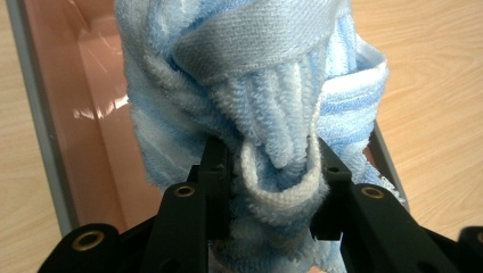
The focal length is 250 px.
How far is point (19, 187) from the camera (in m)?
0.187
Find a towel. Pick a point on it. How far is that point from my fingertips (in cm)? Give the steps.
Where the fingertips would meet: pixel (262, 153), depth ≈ 11.4 cm
Towel: pixel (268, 97), depth ≈ 7.5 cm
Ahead = object depth - fingertip depth = 7.5 - 11.4 = -3.9 cm
Right of the fingertips ≈ -0.2 cm
Down from the fingertips ≈ -1.9 cm
Distance = √(ahead² + right² + down²) = √((-3.9)² + (-0.2)² + (-1.9)²) = 4.3 cm
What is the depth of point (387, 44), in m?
0.320
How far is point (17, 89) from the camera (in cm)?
19.8
